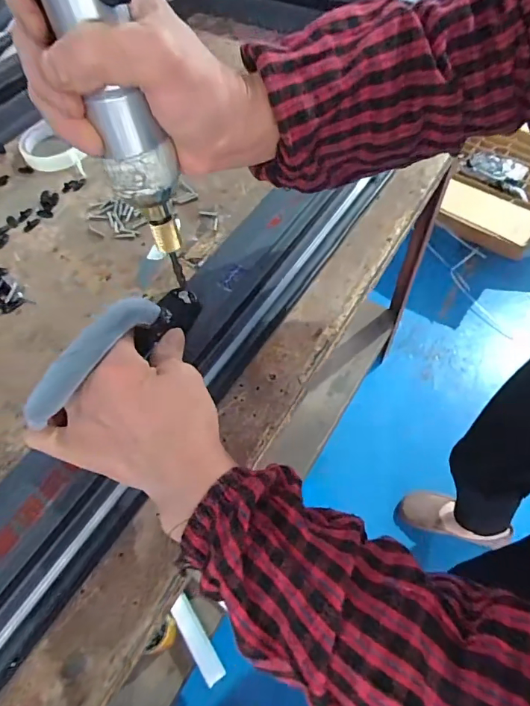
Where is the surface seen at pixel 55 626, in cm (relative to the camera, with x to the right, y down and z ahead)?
(-15.0, 19.6, 30.8)

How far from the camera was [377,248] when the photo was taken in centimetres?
47.3

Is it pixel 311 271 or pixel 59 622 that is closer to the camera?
pixel 59 622

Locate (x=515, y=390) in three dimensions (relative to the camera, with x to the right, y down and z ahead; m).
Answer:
(0.366, 0.055, 0.630)

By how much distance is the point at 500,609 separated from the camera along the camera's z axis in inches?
7.62

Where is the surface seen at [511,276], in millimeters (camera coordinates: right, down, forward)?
(830, -257, 1449)

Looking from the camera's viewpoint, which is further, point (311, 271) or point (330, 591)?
point (311, 271)

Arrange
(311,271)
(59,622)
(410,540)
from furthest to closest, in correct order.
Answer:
1. (410,540)
2. (311,271)
3. (59,622)

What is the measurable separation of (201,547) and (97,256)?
366mm

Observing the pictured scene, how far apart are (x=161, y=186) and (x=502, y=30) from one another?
0.711 ft

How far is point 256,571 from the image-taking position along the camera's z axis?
22.3cm

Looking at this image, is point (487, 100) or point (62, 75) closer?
point (62, 75)

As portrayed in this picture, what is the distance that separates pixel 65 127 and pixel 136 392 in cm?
14.8

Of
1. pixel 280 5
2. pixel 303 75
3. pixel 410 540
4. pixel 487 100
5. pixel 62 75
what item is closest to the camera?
pixel 62 75

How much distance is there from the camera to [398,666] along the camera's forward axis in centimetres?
19.0

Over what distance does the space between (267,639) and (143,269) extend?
374 millimetres

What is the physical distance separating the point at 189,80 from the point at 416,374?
3.899ft

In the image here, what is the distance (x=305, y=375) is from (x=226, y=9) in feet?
2.399

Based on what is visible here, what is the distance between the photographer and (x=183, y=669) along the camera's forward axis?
2.595 feet

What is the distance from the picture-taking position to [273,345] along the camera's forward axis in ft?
1.370

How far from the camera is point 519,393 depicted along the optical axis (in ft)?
2.061

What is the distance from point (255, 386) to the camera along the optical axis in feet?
1.303

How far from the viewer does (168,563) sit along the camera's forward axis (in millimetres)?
325
